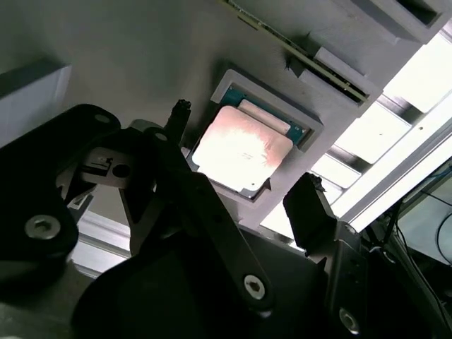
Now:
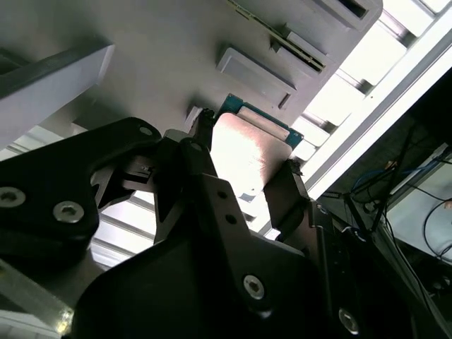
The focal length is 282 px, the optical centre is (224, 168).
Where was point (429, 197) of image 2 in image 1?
[442, 204]
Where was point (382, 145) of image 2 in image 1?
hidden
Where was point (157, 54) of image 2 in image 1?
[130, 78]
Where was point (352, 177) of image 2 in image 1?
hidden
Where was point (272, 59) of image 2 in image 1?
[288, 82]
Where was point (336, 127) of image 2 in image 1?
[370, 165]
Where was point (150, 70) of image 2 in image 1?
[122, 98]
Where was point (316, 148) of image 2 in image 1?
[343, 190]
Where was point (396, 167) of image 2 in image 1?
hidden
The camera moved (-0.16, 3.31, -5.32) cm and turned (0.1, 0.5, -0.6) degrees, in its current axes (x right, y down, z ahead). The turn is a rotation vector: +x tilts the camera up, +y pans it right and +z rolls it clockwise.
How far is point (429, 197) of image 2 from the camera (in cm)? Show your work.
Same point in image 1: (442, 204)
Lens distortion: small
Corrected for the turn = (442, 204) rotated by (-0.1, -0.5, 0.6) degrees = (438, 207)
Disparity in y = 207 − 197 = 10 px
Pixels from centre = 207 − 168 = 39 px
Depth = (focal length × move down − pixels from centre × move ahead) / disparity = (282 × 3.31 − 39 × (-5.32)) / 10 = (933.42 − (-207.48)) / 10 = 1140.9 / 10 = 114.1 cm
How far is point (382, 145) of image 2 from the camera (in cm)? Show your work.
Same point in image 1: hidden, so can't triangulate
Depth ≈ 116.9 cm
